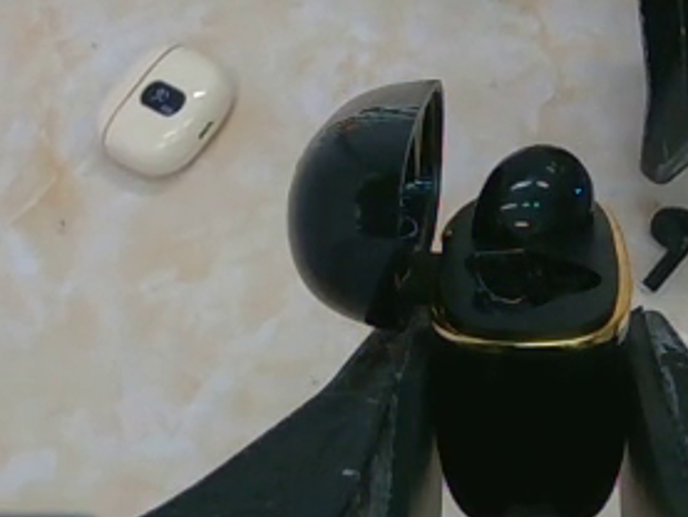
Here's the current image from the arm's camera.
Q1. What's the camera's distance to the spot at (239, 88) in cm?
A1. 45.2

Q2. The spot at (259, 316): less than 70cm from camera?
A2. yep

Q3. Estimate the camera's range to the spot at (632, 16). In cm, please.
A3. 41.3

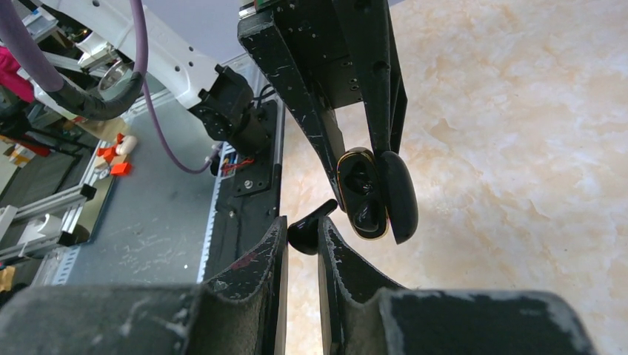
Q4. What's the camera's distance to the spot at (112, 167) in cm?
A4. 73.1

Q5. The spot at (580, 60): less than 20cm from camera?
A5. nope

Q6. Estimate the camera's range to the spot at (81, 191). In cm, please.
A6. 71.9

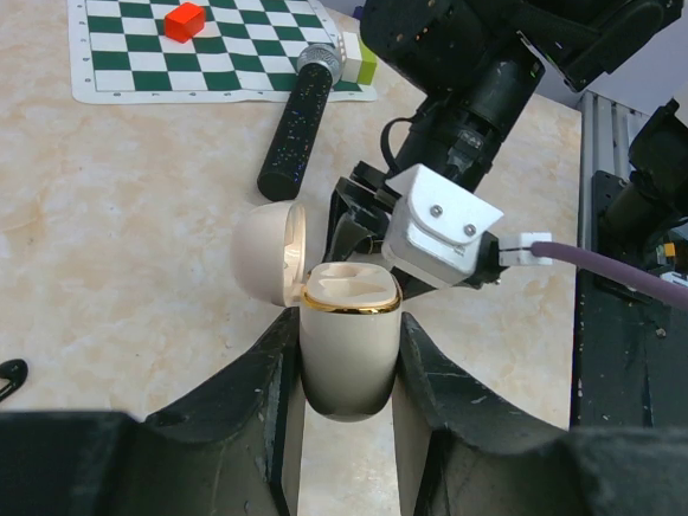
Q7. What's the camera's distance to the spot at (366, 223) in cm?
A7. 29.7

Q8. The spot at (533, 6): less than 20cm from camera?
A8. nope

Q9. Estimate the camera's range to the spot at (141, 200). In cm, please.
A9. 43.8

